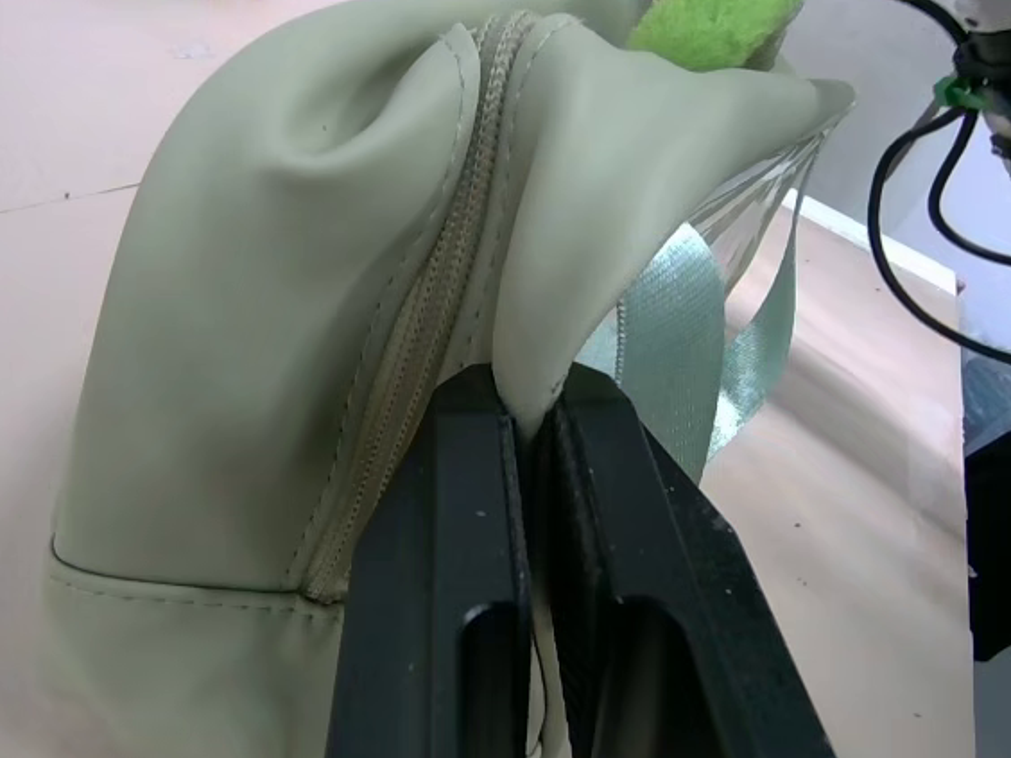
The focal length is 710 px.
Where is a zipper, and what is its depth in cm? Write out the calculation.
Location: (413, 355)
Opposite edges: (334, 601), (516, 12)
Apparent size = sqrt((516 - 334)**2 + (601 - 12)**2) = 616 px
Real size ~ 8.9 cm
Depth = focal length * real size / apparent size = 710 * 8.9 / 616 = 10.3 cm
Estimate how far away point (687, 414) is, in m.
0.123
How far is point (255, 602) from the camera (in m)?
0.102
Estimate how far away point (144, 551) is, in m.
0.098
